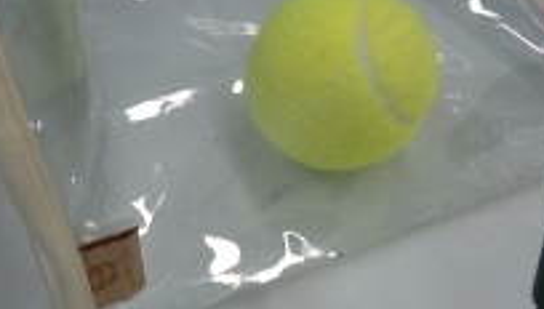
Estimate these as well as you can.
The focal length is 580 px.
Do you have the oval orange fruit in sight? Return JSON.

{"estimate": false}

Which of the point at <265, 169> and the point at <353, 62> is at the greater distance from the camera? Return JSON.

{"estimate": "point at <265, 169>"}

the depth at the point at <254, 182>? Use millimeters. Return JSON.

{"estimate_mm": 233}

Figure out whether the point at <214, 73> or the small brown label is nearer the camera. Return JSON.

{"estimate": "small brown label"}

